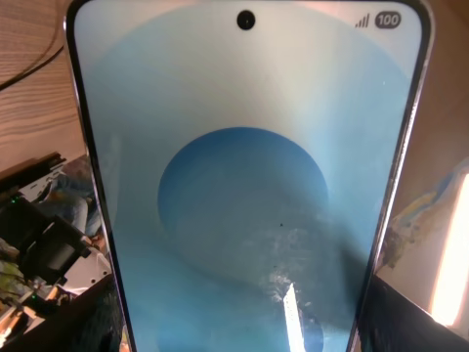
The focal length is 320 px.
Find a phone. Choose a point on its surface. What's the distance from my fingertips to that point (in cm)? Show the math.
Where the fingertips would meet: at (239, 289), depth ≈ 9.5 cm
Phone: at (247, 97), depth ≈ 6.6 cm
Forward = object depth − fingertip depth = 6.6 − 9.5 = -2.9 cm
Right of the fingertips ≈ 0.2 cm
Down from the fingertips ≈ -5.0 cm
Distance = √(forward² + right² + down²) = √((-2.9)² + 0.2² + (-5.0)²) = 5.8 cm
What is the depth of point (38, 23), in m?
0.30
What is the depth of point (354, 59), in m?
0.06
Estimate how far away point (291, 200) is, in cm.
7.5
